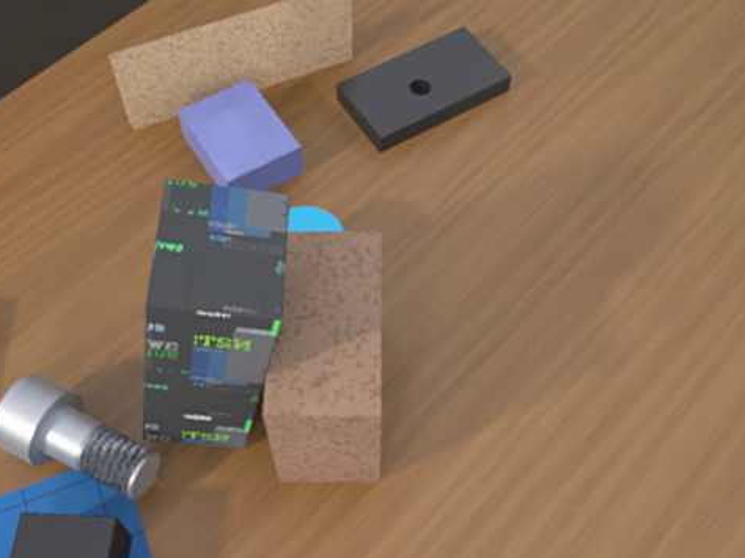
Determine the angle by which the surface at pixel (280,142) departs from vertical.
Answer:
90°
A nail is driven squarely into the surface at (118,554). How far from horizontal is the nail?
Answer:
0°
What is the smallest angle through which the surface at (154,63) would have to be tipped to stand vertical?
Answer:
0°
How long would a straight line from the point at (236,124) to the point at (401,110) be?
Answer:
7.9 cm
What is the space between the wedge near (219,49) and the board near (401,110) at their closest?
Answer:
2.0 cm
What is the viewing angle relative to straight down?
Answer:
32°
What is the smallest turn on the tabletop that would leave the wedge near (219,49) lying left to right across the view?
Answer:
24°
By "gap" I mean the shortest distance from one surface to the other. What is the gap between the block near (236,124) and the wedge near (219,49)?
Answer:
1.0 cm
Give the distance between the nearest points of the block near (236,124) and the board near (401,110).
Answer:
3.7 cm
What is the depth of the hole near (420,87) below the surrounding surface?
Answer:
0.7 cm
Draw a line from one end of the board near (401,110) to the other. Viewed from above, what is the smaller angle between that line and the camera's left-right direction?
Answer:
32°
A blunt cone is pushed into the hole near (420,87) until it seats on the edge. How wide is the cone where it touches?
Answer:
1.1 cm
